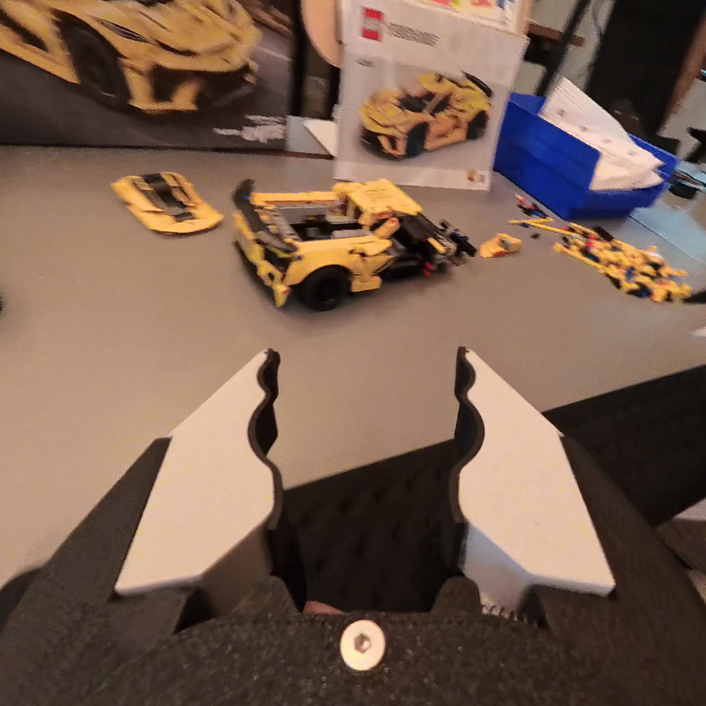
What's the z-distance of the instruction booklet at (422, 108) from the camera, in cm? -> about 54.2 cm
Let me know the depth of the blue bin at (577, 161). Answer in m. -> about 0.574 m
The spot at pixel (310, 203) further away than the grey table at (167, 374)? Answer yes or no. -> yes
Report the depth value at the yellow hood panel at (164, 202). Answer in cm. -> about 42.3 cm
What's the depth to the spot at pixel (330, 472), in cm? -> about 23.6 cm
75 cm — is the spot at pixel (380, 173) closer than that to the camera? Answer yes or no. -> yes
